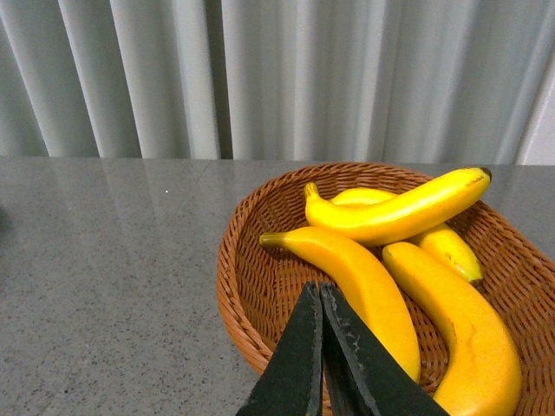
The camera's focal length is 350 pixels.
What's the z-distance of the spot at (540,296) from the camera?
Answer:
25.5 cm
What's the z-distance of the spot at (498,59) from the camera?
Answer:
56.2 cm
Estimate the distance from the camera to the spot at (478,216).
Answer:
34.1 cm
